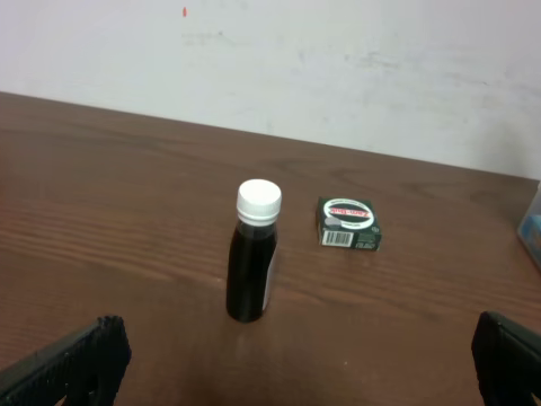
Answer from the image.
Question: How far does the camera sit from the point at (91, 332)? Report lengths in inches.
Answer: 3.3 in.

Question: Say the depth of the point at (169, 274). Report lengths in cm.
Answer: 33.0 cm.

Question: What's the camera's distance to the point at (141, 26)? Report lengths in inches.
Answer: 22.2 in.

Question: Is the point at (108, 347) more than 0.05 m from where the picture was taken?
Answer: Yes.

